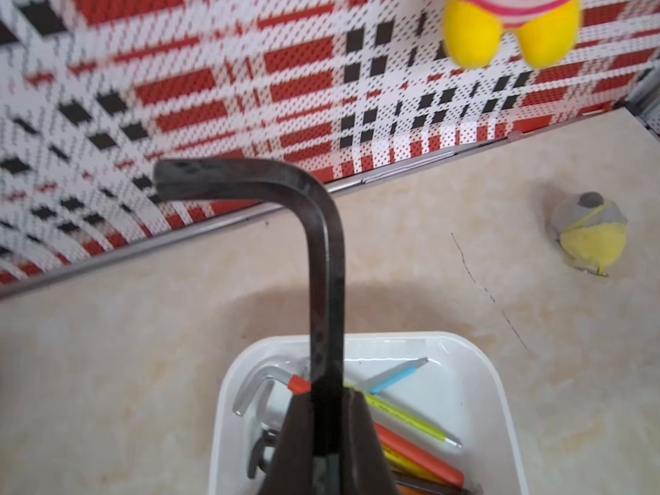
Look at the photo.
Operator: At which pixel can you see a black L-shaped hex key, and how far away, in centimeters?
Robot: column 325, row 277, 8 centimetres
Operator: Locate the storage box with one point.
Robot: column 487, row 377
